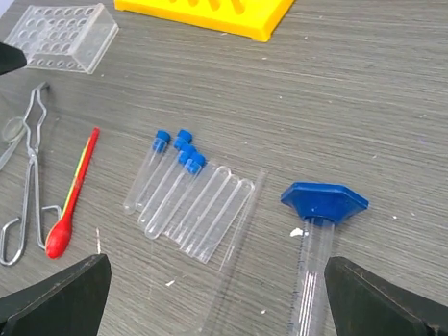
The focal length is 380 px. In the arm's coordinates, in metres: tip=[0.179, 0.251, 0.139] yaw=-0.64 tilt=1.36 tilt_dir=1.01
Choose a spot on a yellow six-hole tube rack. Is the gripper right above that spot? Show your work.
Yellow six-hole tube rack: at (249, 11)
Where the gripper would land: (284, 327)
Error right in the image ≈ -0.005 m
Error up in the image ≈ 0.305 m
Image right, in the arm's axes = (cos(yaw), sin(yaw)) = (cos(-0.64), sin(-0.64)) = (0.802, -0.597)
Image up, in the arm's axes = (-sin(yaw), cos(yaw)) = (0.597, 0.802)
Move = error right × image right + error up × image up = -0.005 × (0.802, -0.597) + 0.305 × (0.597, 0.802) = (0.178, 0.248) m
Goal = tip + move = (0.179, 0.251) + (0.178, 0.248) = (0.357, 0.499) m
Length of the move = √(0.178² + 0.248²) = 0.305 m
Lined up (within 0.02 m)? 0.305 ≥ 0.02, so no
